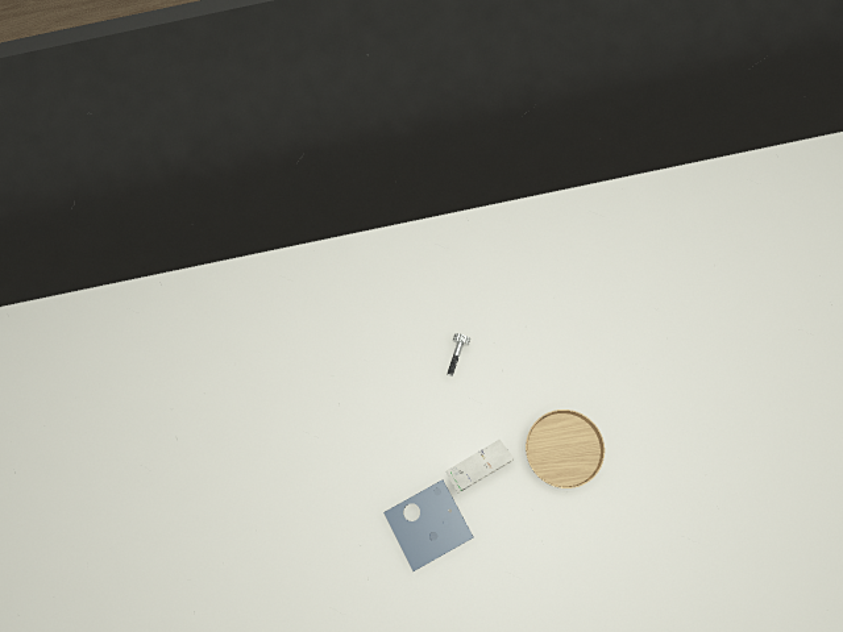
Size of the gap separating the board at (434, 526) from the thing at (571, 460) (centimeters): 11.0 centimeters
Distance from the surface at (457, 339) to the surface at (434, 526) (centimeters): 25.1 centimeters
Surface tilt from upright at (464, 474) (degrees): 40°
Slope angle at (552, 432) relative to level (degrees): 0°
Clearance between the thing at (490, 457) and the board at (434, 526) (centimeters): 0.8 centimeters
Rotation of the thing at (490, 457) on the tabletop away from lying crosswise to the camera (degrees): 30°
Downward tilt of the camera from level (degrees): 74°
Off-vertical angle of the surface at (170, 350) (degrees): 90°
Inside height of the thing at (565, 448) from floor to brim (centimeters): 1.6 centimeters
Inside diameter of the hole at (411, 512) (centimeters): 2.3 centimeters
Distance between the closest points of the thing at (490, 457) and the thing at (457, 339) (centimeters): 10.5 centimeters
